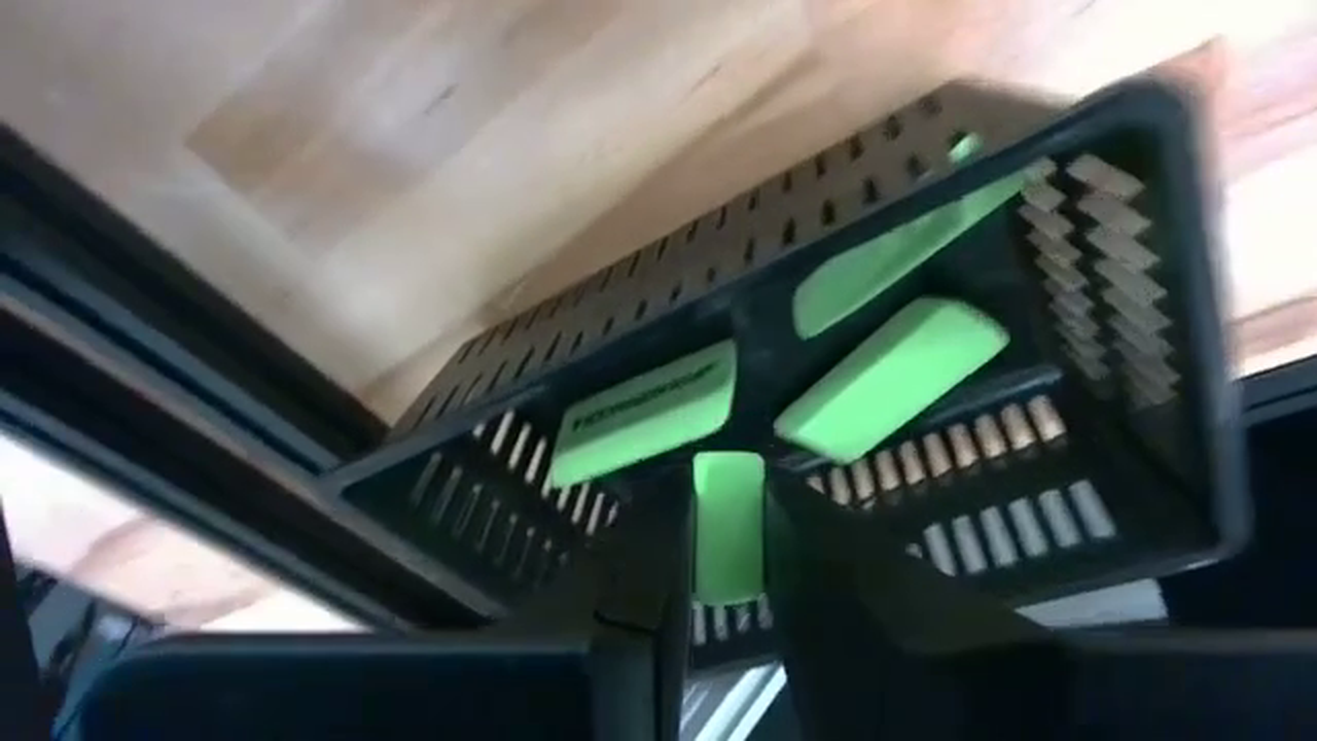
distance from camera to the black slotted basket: 6.2 inches
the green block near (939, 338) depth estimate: 5.9 inches
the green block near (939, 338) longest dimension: 2.1 inches
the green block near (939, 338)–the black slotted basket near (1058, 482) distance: 1.8 inches
